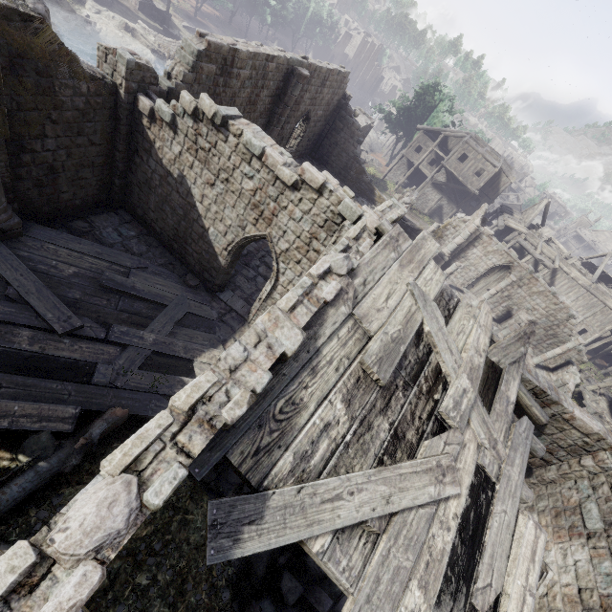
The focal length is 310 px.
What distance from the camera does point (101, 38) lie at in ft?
101

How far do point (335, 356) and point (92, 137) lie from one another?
1136 cm

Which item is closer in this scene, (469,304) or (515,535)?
(515,535)

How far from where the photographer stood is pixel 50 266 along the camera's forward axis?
992cm

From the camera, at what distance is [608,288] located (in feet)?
125

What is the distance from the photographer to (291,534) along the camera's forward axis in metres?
4.14

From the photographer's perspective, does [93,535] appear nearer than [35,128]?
Yes

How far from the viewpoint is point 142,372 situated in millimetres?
9461

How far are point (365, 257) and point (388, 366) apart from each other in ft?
8.61

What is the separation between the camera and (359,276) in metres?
6.83

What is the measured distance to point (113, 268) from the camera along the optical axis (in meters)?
11.3

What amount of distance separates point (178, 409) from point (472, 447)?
6.20 meters

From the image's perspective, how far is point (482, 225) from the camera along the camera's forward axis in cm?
2514

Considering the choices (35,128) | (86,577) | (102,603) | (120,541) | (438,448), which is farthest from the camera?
(35,128)

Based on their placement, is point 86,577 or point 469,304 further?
point 469,304

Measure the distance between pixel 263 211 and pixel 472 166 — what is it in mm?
31785

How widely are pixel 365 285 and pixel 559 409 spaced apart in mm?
7124

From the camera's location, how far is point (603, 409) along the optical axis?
24.7 m

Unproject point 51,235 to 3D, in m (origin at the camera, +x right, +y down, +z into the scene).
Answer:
(-8.80, -2.43, 10.56)

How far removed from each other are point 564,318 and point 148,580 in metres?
31.2

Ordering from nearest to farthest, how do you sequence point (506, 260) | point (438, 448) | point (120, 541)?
point (120, 541) < point (438, 448) < point (506, 260)

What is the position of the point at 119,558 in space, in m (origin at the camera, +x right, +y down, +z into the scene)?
(-4.35, 5.89, 7.12)

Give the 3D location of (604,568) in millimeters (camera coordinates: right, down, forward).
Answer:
(7236, 6357, 7410)
